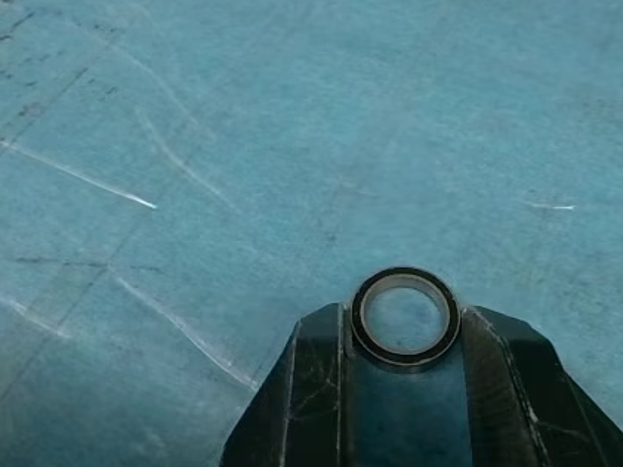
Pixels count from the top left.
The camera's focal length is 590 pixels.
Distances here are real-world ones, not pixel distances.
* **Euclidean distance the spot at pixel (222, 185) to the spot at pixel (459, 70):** 0.069 m
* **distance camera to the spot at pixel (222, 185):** 0.128 m
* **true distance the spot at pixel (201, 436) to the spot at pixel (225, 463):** 0.033 m
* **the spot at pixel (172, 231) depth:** 0.122 m
